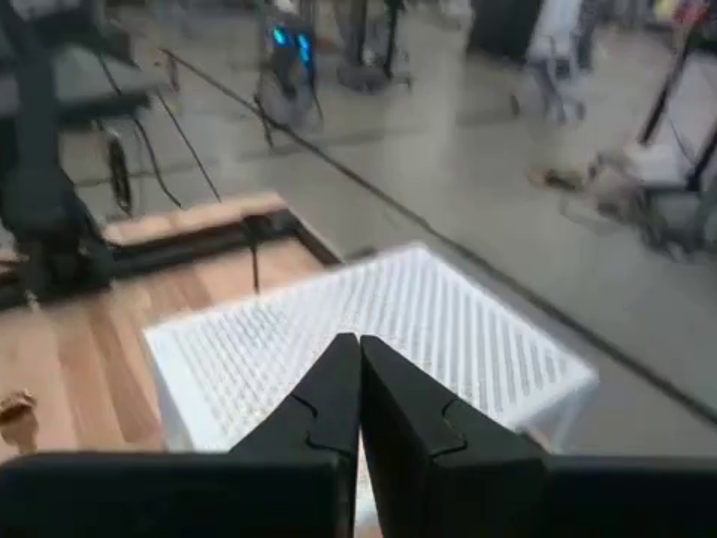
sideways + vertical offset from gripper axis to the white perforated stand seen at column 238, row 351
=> Left by 7.4 centimetres, down by 15.0 centimetres.
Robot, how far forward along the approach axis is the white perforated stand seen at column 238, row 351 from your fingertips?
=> ~26.2 centimetres.
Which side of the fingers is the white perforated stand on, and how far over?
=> Left by 7.4 centimetres.
